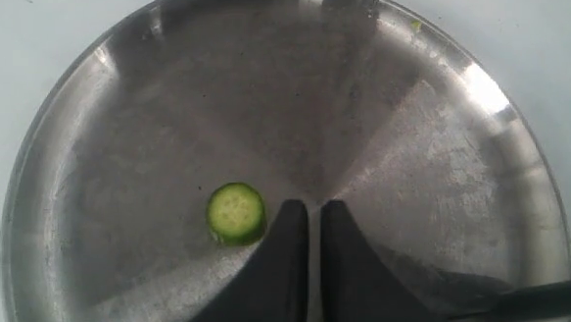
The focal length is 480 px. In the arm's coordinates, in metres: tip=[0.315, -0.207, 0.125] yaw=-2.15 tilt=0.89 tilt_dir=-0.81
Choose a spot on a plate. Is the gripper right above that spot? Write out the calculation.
Plate: pixel (145, 89)
Where the gripper would land: (247, 293)
Error right in the picture ≈ -0.056 m
Error up in the picture ≈ 0.090 m
Picture right, in the arm's axes = (cos(yaw), sin(yaw)) = (cos(-2.15), sin(-2.15)) = (-0.547, -0.837)
Picture up, in the arm's axes = (-sin(yaw), cos(yaw)) = (0.837, -0.547)
Move = error right × picture right + error up × picture up = -0.056 × (-0.547, -0.837) + 0.090 × (0.837, -0.547) = (0.106, -0.002) m
Target = tip + move = (0.315, -0.207) + (0.106, -0.002) = (0.421, -0.209) m
Length of the move = √(0.106² + (-0.002)²) = 0.106 m
Lined up (within 0.02 m)? 0.106 ≥ 0.02, so no
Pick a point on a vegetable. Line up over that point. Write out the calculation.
Vegetable: pixel (237, 213)
Where the gripper would land: (247, 293)
Error right in the picture ≈ -0.008 m
Error up in the picture ≈ 0.032 m
Picture right, in the arm's axes = (cos(yaw), sin(yaw)) = (cos(-2.15), sin(-2.15)) = (-0.547, -0.837)
Picture up, in the arm's axes = (-sin(yaw), cos(yaw)) = (0.837, -0.547)
Move = error right × picture right + error up × picture up = -0.008 × (-0.547, -0.837) + 0.032 × (0.837, -0.547) = (0.031, -0.011) m
Target = tip + move = (0.315, -0.207) + (0.031, -0.011) = (0.346, -0.218) m
Length of the move = √(0.031² + (-0.011)²) = 0.033 m
Lined up already (within 0.02 m)? 0.033 ≥ 0.02, so no
